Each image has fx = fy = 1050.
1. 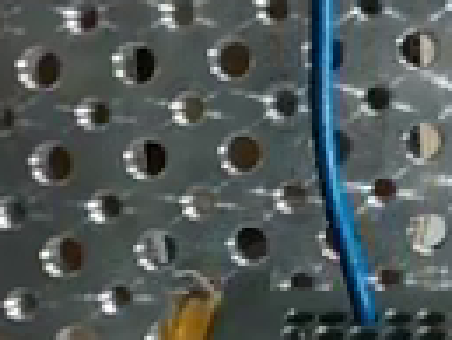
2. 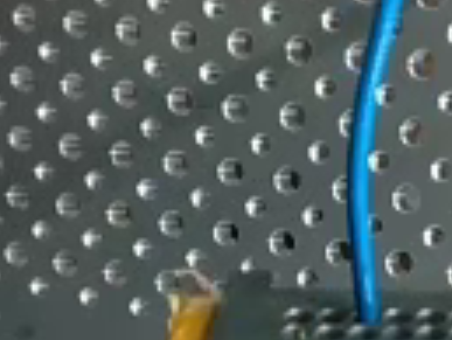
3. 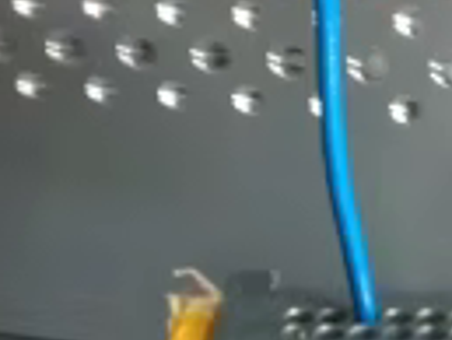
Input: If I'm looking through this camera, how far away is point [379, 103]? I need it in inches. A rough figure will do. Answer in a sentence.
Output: From the viewpoint of this photo, point [379, 103] is 10in away.
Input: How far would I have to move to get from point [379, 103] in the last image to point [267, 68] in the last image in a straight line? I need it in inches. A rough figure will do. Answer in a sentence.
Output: The estimated distance from point [267, 68] in the last image to point [379, 103] in the last image is 1in.
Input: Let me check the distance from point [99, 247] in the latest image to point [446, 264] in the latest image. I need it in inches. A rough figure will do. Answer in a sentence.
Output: The vector from point [99, 247] in the latest image to point [446, 264] in the latest image has a length of 4in.
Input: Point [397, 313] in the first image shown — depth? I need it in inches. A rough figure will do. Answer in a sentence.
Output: From the lens, point [397, 313] in the first image shown is about 5in away.
